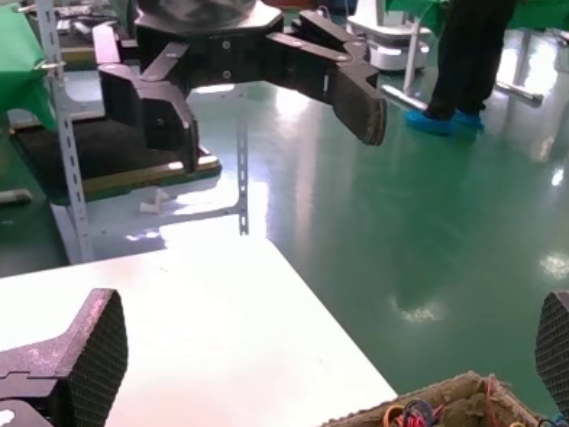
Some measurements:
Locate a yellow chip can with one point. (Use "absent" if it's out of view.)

absent

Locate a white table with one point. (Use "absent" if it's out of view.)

[149, 333]

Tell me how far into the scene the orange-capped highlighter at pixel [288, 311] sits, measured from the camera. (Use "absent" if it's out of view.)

absent

